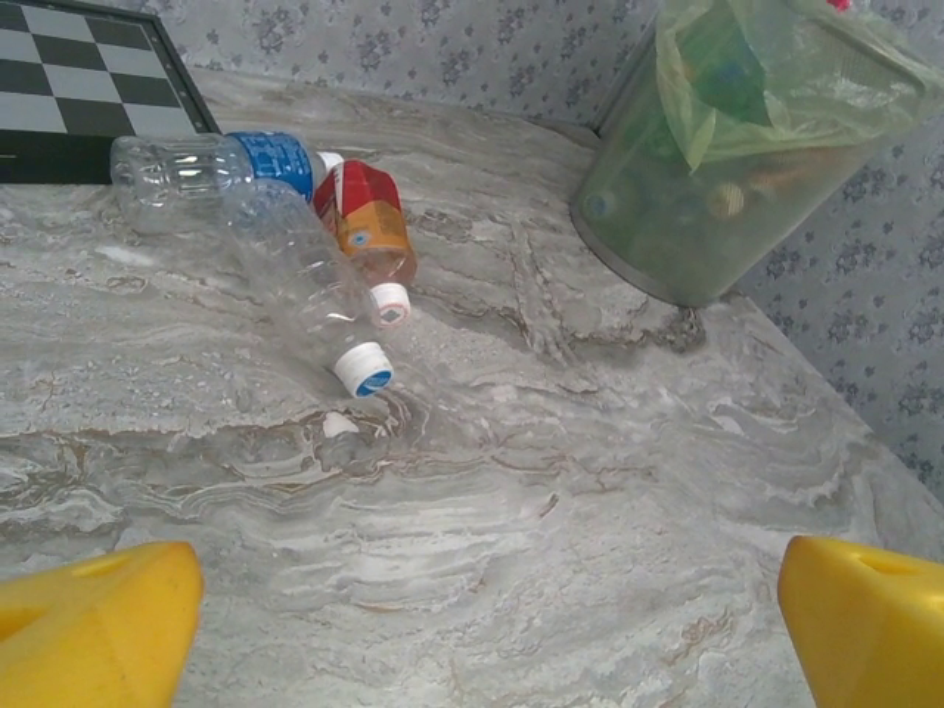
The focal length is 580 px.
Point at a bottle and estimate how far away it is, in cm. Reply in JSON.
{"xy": [313, 294], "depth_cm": 34.3}
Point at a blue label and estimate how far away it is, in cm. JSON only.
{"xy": [276, 154], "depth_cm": 40.8}
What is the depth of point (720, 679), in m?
0.353
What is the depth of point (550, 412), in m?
0.445
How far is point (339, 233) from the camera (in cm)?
40.9
